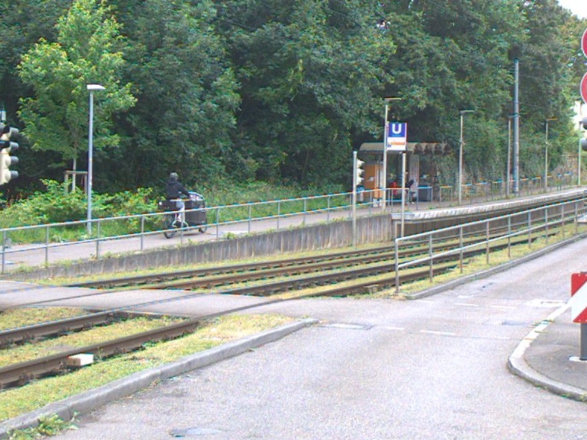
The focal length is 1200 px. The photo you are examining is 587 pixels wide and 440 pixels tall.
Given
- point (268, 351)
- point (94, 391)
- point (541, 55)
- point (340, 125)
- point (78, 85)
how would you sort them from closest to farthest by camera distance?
1. point (94, 391)
2. point (268, 351)
3. point (78, 85)
4. point (340, 125)
5. point (541, 55)

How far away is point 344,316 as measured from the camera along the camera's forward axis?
667 inches

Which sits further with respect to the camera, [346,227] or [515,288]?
[346,227]

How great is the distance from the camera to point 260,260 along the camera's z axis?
34.2 m

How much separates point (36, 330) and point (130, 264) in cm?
1342

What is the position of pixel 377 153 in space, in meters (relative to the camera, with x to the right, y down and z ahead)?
(3.70, -2.80, 52.96)

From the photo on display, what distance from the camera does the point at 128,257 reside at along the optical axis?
28.9 metres

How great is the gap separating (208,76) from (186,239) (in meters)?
12.0

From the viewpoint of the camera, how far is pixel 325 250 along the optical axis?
3823cm

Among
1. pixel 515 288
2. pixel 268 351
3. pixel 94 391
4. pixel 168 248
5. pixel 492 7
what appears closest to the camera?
pixel 94 391

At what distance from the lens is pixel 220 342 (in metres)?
13.7

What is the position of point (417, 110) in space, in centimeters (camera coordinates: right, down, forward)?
(599, -507, 5856)

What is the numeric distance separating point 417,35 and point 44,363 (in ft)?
149

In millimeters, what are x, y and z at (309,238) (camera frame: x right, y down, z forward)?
(513, 575, 38730)

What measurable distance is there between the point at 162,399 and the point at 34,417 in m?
1.84

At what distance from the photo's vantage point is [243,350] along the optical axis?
13.6 m

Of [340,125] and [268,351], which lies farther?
[340,125]

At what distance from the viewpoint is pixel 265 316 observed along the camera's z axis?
16.3 metres

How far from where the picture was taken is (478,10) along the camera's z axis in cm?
5859

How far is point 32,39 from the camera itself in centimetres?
3895

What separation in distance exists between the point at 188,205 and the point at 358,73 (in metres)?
16.6

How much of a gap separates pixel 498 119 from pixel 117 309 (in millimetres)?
59876

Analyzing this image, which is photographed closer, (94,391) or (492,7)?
(94,391)
